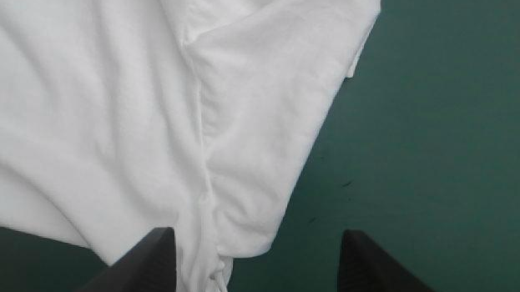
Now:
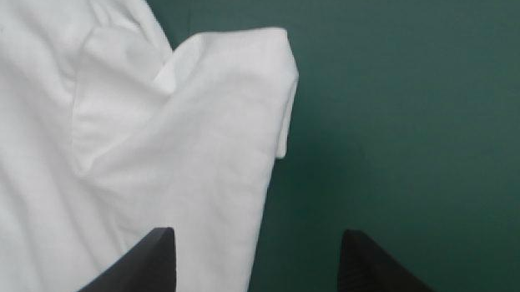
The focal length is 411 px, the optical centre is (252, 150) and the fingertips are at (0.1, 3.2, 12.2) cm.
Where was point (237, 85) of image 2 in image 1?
[332, 2]
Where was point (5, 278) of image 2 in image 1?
[79, 132]
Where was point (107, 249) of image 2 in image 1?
[184, 119]
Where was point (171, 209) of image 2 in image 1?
[247, 98]
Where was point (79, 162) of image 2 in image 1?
[188, 32]
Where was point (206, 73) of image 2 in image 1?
out of view
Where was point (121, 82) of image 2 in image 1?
out of view
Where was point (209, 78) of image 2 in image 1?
out of view
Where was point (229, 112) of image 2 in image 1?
[319, 24]
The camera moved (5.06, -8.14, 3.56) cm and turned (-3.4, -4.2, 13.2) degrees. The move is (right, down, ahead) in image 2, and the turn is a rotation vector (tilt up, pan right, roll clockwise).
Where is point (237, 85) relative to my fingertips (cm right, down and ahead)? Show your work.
In image 1: (332, 2)
Lens distortion: small
Corrected for the turn = (332, 2) rotated by (3.4, 4.2, -13.2) degrees = (325, -47)
Shift in y = -47 - 85 = -132 px
Pixels from centre = -47 - 150 = -197 px
Depth = (focal length * move down - pixels from centre * move ahead) / shift = (411 * (-8.14) - (-197) * 3.56) / (-132) = (-3345.54 - (-701.32)) / (-132) = -2644.22 / (-132) = 20.0 cm
Right of the camera = (x - centre x) * depth / focal length = (237 - 252) * 20.0 / 411 = -0.7 cm
Down from the camera = (y - centre y) * depth / focal length = (85 - 150) * 20.0 / 411 = -3.2 cm
From the fingertips = (right, down, depth) - fingertips = (-0.7, -3.2, 20.0) - (0.1, 3.2, 12.2) = (-0.8, -6.4, 7.8) cm
Between the fingers? no
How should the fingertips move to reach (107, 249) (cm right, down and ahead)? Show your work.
In image 1: (184, 119)
Lens distortion: small
Corrected for the turn = (184, 119) rotated by (3.4, 4.2, -13.2) degrees = (206, 108)
Shift in y = 108 - 249 = -141 px
Pixels from centre = 108 - 150 = -42 px
Depth = (focal length * move down - pixels from centre * move ahead) / shift = (411 * (-8.14) - (-42) * 3.56) / (-141) = (-3345.54 - (-149.52)) / (-141) = -3196.02 / (-141) = 22.7 cm
Right of the camera = (x - centre x) * depth / focal length = (107 - 252) * 22.7 / 411 = -8.0 cm
Down from the camera = (y - centre y) * depth / focal length = (249 - 150) * 22.7 / 411 = 5.5 cm
From the fingertips = (right, down, depth) - fingertips = (-8.0, 5.5, 22.7) - (0.1, 3.2, 12.2) = (-8.1, 2.3, 10.5) cm
Between the fingers? no
